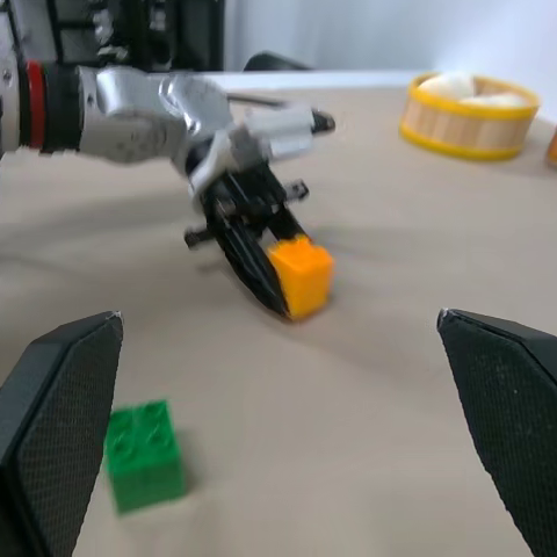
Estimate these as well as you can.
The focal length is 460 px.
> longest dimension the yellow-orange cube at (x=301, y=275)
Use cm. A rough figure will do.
5
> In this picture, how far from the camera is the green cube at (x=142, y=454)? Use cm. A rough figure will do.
19
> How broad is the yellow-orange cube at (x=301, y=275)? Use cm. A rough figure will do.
3
